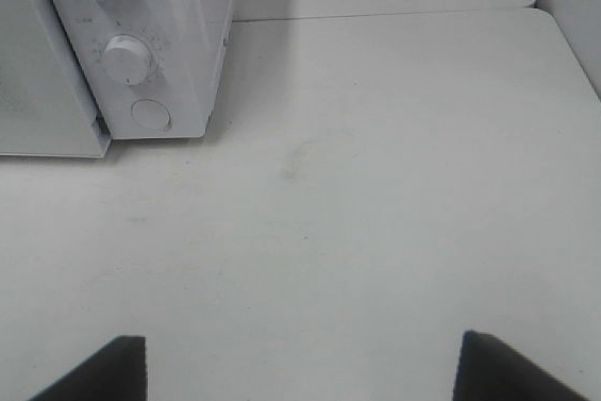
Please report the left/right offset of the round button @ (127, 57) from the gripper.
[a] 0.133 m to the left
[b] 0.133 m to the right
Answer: [a] 0.133 m to the left
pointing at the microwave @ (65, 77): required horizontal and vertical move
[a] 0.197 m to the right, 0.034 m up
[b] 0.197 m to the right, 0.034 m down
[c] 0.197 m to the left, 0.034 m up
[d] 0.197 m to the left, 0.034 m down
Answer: [c] 0.197 m to the left, 0.034 m up
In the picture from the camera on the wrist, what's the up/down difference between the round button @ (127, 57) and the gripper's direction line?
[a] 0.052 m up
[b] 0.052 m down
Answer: [a] 0.052 m up
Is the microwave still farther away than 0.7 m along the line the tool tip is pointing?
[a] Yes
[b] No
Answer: [b] No
